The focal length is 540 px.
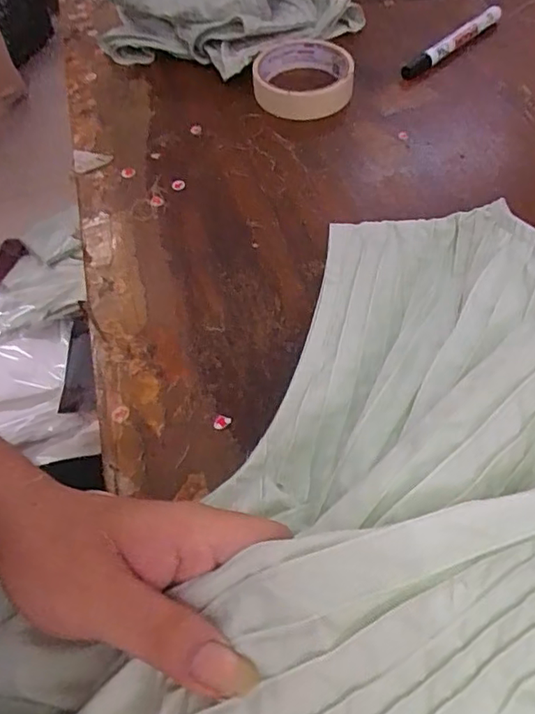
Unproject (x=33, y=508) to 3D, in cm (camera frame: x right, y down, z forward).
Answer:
(-9.5, 6.1, 22.6)

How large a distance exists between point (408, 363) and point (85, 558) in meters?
0.179

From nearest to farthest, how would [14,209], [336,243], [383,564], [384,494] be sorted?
[383,564]
[384,494]
[336,243]
[14,209]

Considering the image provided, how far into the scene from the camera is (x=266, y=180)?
0.416 metres

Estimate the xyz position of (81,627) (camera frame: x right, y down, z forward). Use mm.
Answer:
(-64, 93, 195)

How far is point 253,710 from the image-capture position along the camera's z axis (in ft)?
0.600

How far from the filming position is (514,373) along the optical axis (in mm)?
245

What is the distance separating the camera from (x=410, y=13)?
0.552 meters

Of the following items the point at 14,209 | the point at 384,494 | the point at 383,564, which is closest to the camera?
the point at 383,564

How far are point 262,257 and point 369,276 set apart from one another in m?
0.079

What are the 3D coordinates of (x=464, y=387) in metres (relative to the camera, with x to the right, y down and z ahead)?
(0.093, 0.014, 0.252)

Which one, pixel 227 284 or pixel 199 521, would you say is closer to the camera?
pixel 199 521

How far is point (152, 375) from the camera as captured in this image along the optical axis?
1.088 feet

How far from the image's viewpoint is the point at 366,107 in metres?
0.457

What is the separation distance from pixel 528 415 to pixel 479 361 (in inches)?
1.32

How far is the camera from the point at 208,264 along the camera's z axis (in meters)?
0.375

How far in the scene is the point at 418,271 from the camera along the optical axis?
0.344m

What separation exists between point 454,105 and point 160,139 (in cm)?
25.6

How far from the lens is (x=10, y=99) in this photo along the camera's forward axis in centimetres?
166.9

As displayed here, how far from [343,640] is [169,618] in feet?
0.197

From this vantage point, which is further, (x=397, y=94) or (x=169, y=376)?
(x=397, y=94)

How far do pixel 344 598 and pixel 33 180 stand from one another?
1803 millimetres
